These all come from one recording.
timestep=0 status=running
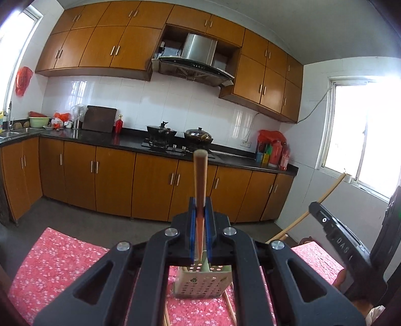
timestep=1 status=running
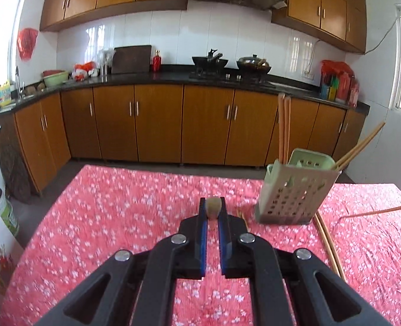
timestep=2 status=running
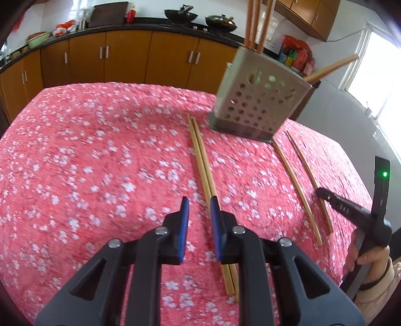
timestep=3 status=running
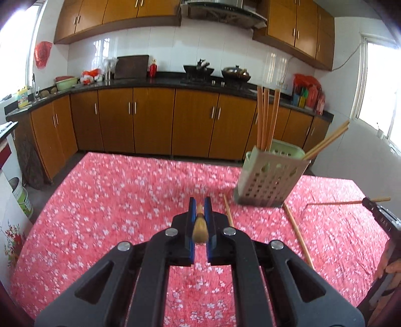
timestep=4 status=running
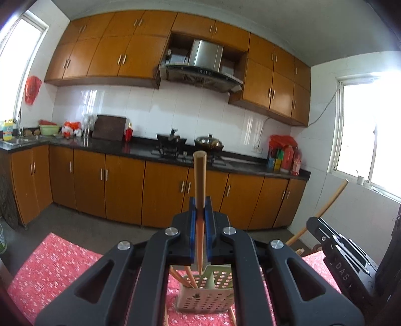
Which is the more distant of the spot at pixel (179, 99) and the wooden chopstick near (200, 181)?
the spot at pixel (179, 99)
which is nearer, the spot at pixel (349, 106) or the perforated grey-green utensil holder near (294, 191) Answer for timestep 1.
the perforated grey-green utensil holder near (294, 191)
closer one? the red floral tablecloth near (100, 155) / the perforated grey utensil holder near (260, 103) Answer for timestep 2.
the red floral tablecloth
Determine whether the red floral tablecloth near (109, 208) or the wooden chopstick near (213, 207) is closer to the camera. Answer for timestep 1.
the wooden chopstick
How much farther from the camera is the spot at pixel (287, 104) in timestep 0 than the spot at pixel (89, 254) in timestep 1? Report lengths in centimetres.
152 cm
